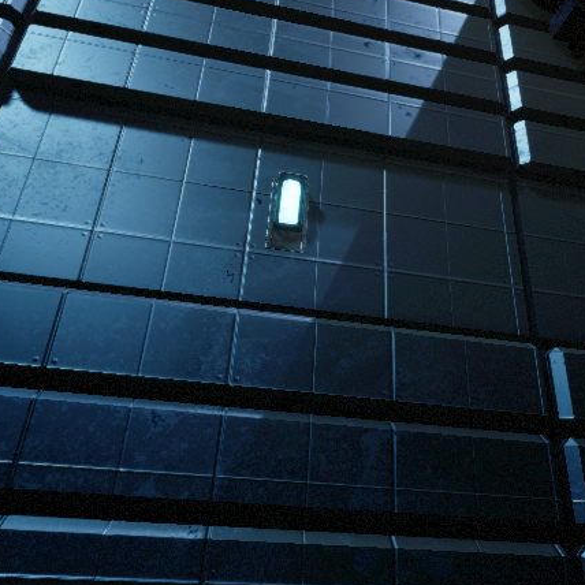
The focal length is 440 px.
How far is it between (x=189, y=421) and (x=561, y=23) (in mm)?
7318

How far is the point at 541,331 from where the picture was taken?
4.69 m

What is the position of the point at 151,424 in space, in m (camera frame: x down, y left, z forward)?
(1.09, 1.16, 3.55)

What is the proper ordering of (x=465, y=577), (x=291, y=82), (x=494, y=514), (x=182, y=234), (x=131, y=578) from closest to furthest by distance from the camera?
(x=131, y=578)
(x=465, y=577)
(x=494, y=514)
(x=182, y=234)
(x=291, y=82)

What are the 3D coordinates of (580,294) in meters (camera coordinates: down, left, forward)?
(0.03, -3.35, 4.98)

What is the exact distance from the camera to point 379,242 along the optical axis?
4907 mm

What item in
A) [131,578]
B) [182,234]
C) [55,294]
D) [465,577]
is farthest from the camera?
[182,234]

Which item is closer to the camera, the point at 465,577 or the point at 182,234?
the point at 465,577

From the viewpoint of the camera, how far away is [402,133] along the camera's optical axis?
538 centimetres

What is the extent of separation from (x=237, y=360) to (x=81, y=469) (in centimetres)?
148

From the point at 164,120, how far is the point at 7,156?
164cm

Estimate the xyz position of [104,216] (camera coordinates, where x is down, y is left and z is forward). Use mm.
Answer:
(-746, 1894, 4580)

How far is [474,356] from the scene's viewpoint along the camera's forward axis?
13.8 ft

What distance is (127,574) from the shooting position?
10.1ft

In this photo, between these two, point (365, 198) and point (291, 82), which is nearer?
point (365, 198)

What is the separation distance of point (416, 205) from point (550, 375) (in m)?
2.37

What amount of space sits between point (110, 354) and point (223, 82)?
341cm

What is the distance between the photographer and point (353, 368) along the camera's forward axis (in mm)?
3993

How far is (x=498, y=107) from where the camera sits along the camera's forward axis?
590 centimetres

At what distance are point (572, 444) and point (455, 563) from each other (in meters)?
1.66

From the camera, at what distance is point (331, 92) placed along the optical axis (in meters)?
5.50

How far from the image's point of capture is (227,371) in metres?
3.83

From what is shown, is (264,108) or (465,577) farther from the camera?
(264,108)
